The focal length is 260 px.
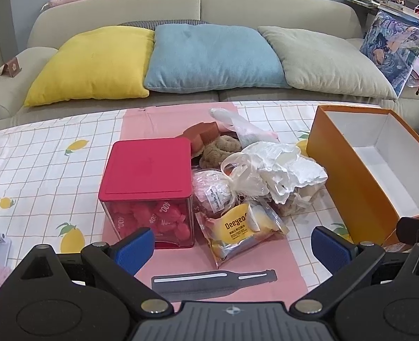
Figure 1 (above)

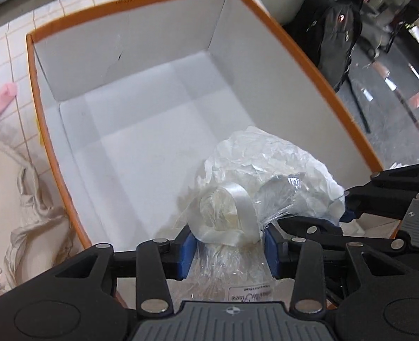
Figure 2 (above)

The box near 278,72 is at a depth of 244 millimetres.
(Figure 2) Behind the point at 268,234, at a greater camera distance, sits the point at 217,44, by 184 millimetres.
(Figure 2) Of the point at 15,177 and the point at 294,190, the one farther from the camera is the point at 15,177.
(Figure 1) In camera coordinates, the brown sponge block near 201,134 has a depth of 506 millimetres.
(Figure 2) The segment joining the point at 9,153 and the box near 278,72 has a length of 275 millimetres.
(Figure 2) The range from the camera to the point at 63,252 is 194 millimetres.
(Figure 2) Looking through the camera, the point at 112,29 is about 208 millimetres away.
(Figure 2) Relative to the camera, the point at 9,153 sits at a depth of 196 millimetres.
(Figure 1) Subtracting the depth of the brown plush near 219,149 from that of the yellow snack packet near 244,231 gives -115 millimetres.
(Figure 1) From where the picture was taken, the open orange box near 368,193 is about 340 millimetres away.
